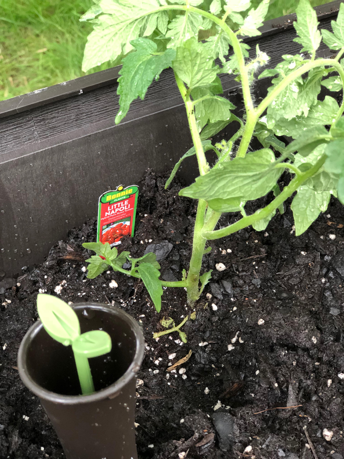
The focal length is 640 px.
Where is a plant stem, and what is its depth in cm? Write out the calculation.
Pixel: (267, 208)
Edges: (208, 239), (326, 156)
Apparent span = √((326 − 208)² + (239 − 156)²) = 144 px
Real span ≈ 13.8 cm
Depth = focal length × real span ÷ apparent span = 640 × 13.8 ÷ 144 = 61.3 cm
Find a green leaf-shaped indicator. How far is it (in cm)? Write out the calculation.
Pixel: (58, 318)
Edges: (39, 293), (73, 340)
Apparent span = √((73 − 39)² + (340 − 293)²) = 58 px
Real span ≈ 4.4 cm
Depth = focal length × real span ÷ apparent span = 640 × 4.4 ÷ 58 = 48.6 cm
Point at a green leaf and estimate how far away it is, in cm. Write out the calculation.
Pixel: (237, 179)
Edges: (180, 194), (281, 169)
Apparent span = √((281 − 180)² + (194 − 169)²) = 104 px
Real span ≈ 9.0 cm
Depth = focal length × real span ÷ apparent span = 640 × 9.0 ÷ 104 = 55.4 cm
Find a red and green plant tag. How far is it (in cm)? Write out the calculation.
Pixel: (117, 214)
Edges: (104, 243), (127, 186)
Apparent span = √((127 − 104)² + (243 − 186)²) = 61 px
Real span ≈ 8.2 cm
Depth = focal length × real span ÷ apparent span = 640 × 8.2 ÷ 61 = 86.0 cm
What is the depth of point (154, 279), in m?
0.710
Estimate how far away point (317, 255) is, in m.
0.867
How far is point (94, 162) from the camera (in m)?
0.859
